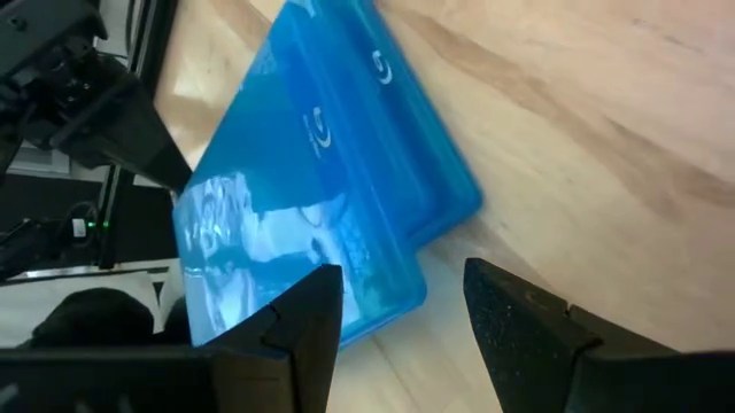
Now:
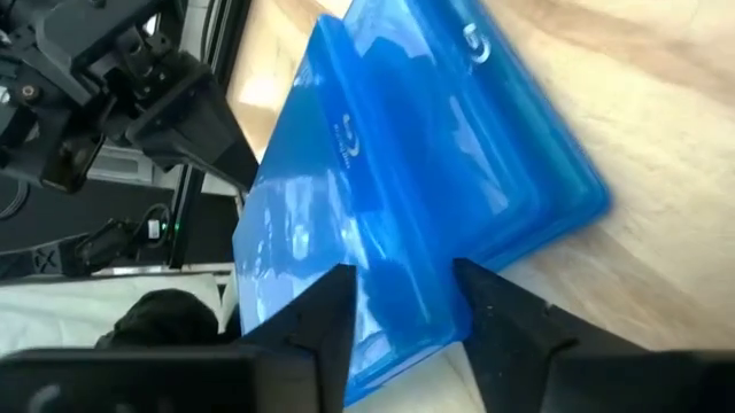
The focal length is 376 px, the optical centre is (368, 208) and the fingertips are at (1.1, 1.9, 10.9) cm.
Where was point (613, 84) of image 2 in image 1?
[492, 108]
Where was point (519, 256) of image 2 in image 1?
[423, 245]
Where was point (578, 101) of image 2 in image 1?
[467, 120]
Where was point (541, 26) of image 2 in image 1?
[443, 55]
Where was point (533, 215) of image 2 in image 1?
[433, 213]
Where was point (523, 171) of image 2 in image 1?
[424, 177]
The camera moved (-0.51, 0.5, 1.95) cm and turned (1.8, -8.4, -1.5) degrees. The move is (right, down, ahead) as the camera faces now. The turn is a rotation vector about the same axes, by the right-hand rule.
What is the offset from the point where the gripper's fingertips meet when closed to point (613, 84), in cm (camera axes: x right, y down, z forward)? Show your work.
Same point in image 1: (492, 108)
Lens distortion: small
With the camera's turn undone = (492, 108) rotated by (-1.8, 8.4, 1.5) degrees = (558, 119)
Parallax in x = 558 - 613 = -55 px
Pixels from centre = 558 - 368 = 190 px
Depth = (focal length · move right - pixels from centre · move ahead) / parallax = (376 · (-0.51) - 190 · 1.95) / (-55) = (-191.76 - 370.5) / (-55) = -562.26 / (-55) = 10.2 cm
Right of the camera = (x - centre x) · depth / focal length = (613 - 368) · 10.2 / 376 = 6.6 cm
Down from the camera = (y - centre y) · depth / focal length = (84 - 208) · 10.2 / 376 = -3.4 cm
From the fingertips = (right, down, depth) - fingertips = (6.6, -3.4, 10.2) - (1.1, 1.9, 10.9) = (5.5, -5.3, -0.7) cm
If I closed now, would that point be between the fingertips? no
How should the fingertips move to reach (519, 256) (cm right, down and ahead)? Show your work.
Same point in image 1: (423, 245)
Lens distortion: small
With the camera's turn undone = (423, 245) rotated by (-1.8, 8.4, 1.5) degrees = (480, 261)
Parallax in x = 480 - 519 = -39 px
Pixels from centre = 480 - 368 = 112 px
Depth = (focal length · move right - pixels from centre · move ahead) / parallax = (376 · (-0.51) - 112 · 1.95) / (-39) = (-191.76 - 218.4) / (-39) = -410.16 / (-39) = 10.5 cm
Right of the camera = (x - centre x) · depth / focal length = (519 - 368) · 10.5 / 376 = 4.2 cm
Down from the camera = (y - centre y) · depth / focal length = (256 - 208) · 10.5 / 376 = 1.3 cm
From the fingertips = (right, down, depth) - fingertips = (4.2, 1.3, 10.5) - (1.1, 1.9, 10.9) = (3.1, -0.6, -0.4) cm
If I closed now, would that point be between the fingertips? maybe
